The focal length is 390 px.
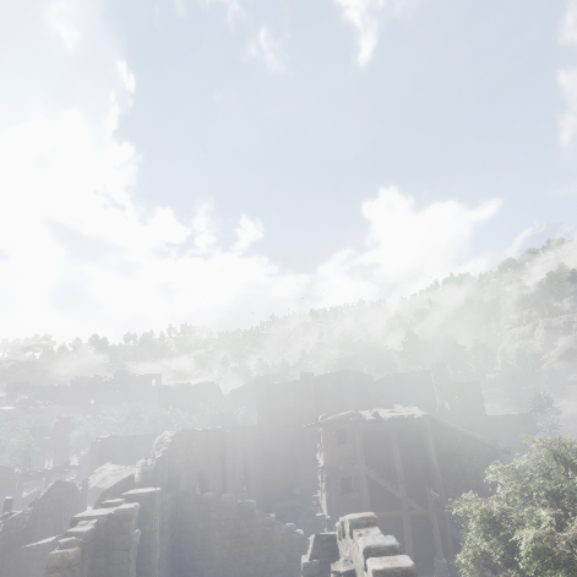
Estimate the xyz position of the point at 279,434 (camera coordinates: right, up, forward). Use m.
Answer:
(-0.77, -15.60, 40.13)

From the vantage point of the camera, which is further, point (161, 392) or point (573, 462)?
point (161, 392)

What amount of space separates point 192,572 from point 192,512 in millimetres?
3018

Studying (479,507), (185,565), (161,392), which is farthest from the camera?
(161,392)

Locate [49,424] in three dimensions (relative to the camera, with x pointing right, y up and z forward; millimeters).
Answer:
(-43772, -25983, 73498)

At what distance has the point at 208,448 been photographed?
28.6 metres

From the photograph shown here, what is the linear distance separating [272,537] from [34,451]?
4477cm

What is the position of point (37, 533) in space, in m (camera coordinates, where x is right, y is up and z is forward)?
(-16.06, -16.07, 25.40)

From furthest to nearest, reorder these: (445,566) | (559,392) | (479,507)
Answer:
(559,392), (445,566), (479,507)

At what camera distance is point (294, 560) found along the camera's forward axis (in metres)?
21.8

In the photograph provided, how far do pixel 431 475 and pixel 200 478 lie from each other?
52.2ft

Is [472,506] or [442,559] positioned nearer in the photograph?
[472,506]

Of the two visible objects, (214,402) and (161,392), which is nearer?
(214,402)

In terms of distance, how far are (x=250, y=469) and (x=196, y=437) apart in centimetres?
1064

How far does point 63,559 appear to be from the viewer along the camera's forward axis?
12.5m

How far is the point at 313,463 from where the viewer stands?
125ft

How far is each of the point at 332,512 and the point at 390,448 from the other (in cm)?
575

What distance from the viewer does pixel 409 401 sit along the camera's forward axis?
46.7 metres

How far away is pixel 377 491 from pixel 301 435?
15269mm

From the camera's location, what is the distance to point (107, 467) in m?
40.4

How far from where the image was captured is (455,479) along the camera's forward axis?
25.1 meters

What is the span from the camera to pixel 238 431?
3421cm

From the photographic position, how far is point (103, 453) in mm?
44528
